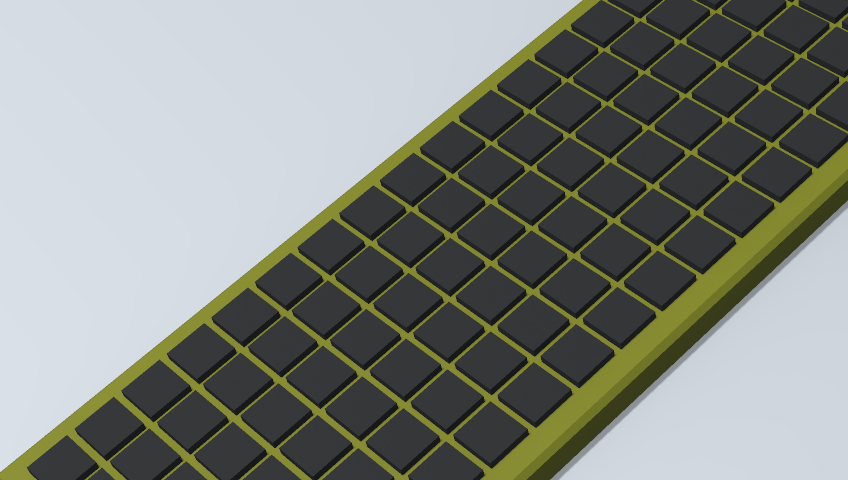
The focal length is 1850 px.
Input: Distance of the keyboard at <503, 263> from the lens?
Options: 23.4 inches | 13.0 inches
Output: 23.4 inches
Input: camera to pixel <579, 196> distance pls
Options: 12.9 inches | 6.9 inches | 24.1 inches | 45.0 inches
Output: 24.1 inches
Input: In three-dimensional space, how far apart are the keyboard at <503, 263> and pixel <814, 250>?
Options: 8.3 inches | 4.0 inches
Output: 4.0 inches
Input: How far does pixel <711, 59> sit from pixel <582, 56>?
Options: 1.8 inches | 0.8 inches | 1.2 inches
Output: 1.8 inches
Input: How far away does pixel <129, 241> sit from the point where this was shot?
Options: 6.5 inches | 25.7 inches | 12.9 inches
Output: 25.7 inches
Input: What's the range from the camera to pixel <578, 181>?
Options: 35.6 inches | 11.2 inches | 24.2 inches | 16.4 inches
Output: 24.2 inches
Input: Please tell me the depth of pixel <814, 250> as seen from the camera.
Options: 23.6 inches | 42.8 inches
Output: 23.6 inches
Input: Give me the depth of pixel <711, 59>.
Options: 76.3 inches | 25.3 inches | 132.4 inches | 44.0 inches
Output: 25.3 inches
